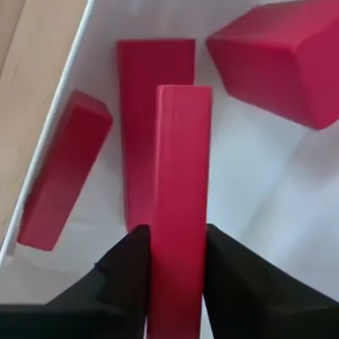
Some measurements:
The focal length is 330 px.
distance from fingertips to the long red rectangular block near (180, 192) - 3.3 cm
